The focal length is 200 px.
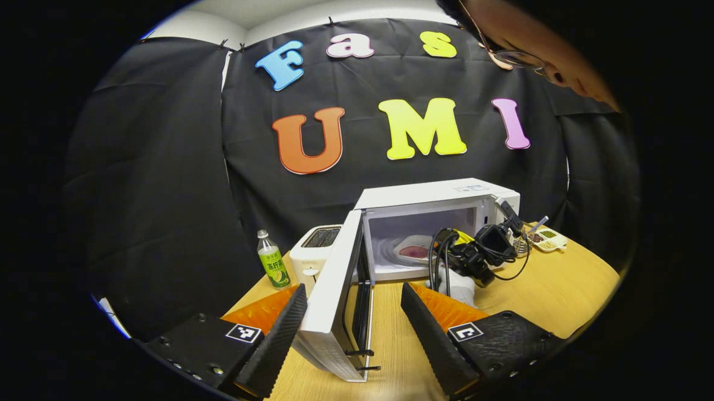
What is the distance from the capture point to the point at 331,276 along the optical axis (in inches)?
7.02

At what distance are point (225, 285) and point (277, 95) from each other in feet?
3.174

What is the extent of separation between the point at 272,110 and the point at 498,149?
0.997 m

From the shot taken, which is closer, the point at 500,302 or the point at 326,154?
the point at 500,302

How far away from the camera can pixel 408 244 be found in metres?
0.554

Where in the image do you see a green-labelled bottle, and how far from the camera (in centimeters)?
(273,259), 45.5 centimeters

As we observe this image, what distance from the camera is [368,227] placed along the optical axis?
431 millimetres

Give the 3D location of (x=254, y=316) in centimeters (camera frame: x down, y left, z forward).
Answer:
(8.0, 6.2, 8.6)

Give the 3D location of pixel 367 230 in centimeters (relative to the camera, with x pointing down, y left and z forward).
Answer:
(7.6, -2.4, 43.3)

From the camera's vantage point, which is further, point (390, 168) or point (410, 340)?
point (390, 168)

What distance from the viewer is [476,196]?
38.1 centimetres

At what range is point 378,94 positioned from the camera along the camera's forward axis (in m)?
0.700

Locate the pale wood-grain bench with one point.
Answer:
[555,290]

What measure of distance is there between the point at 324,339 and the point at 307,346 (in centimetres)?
2.5

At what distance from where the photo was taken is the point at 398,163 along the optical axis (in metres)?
0.750

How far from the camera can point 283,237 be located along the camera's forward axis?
800mm

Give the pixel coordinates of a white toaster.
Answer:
(314, 250)

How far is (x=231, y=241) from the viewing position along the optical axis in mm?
695

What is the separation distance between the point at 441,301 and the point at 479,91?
995mm

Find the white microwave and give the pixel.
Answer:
(433,193)

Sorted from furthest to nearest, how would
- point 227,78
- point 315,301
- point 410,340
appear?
1. point 227,78
2. point 410,340
3. point 315,301
